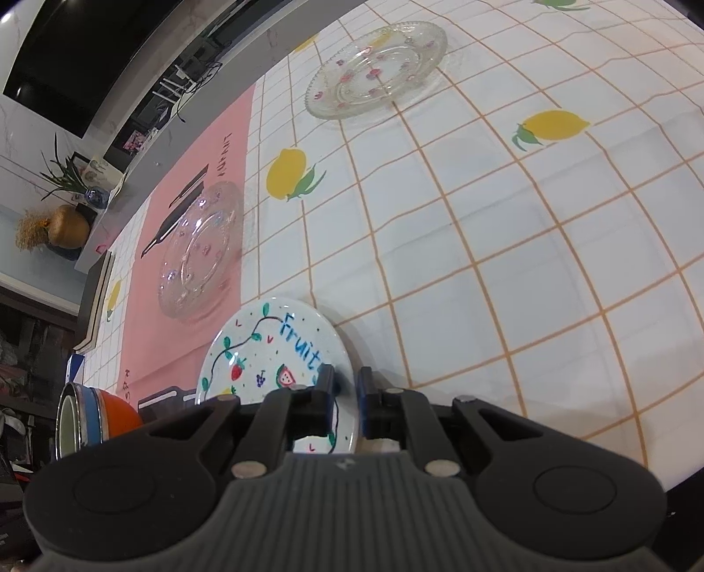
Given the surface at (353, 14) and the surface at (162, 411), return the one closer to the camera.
the surface at (162, 411)
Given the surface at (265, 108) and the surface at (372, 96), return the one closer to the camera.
the surface at (372, 96)
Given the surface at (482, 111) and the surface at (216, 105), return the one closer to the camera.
the surface at (482, 111)
